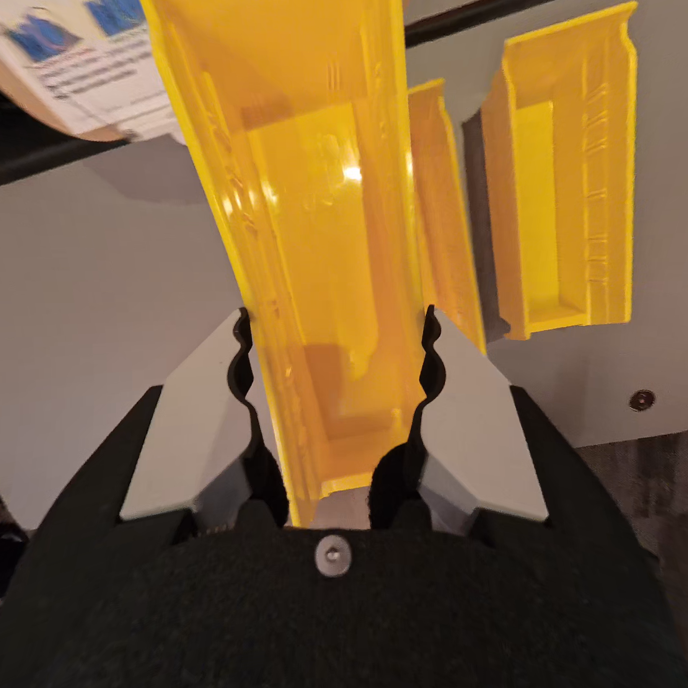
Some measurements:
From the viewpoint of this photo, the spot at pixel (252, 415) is eight centimetres away.
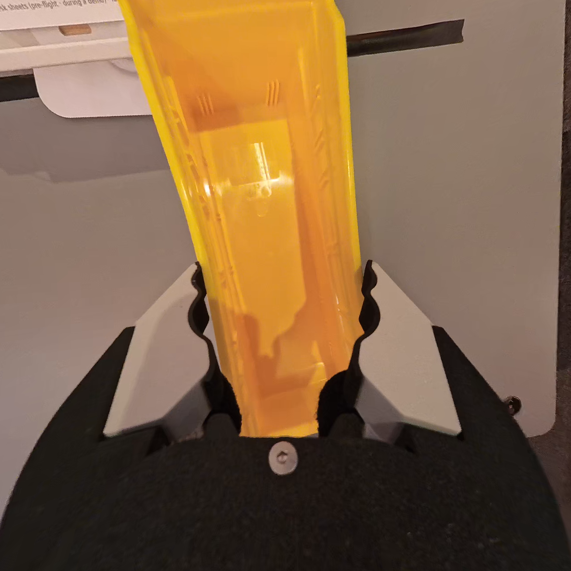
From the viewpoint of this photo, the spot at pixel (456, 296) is thirty-five centimetres away.
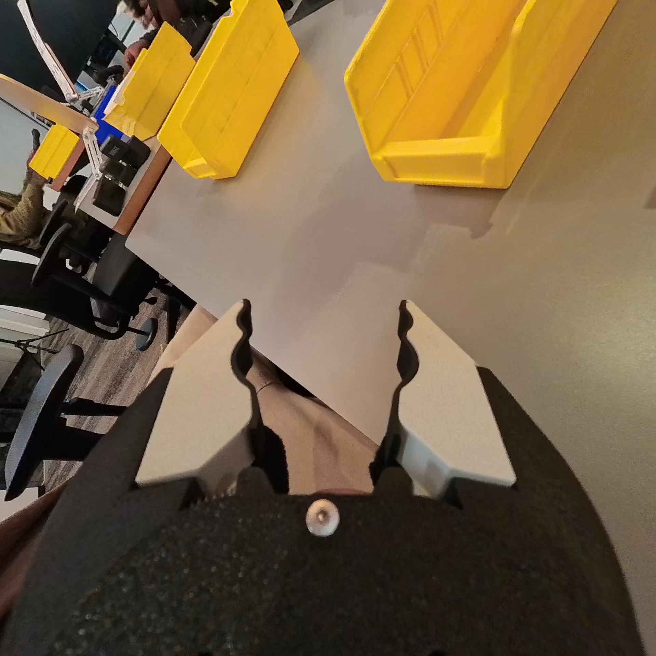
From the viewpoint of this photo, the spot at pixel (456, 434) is seven centimetres away.
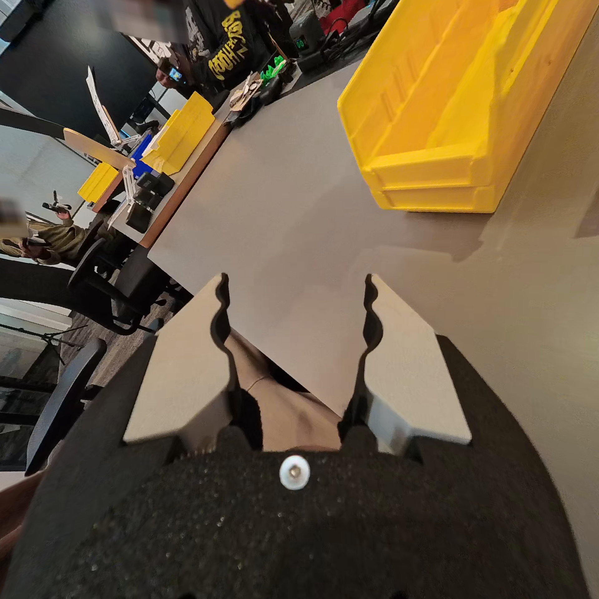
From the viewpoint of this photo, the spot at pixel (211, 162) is eighty-five centimetres away.
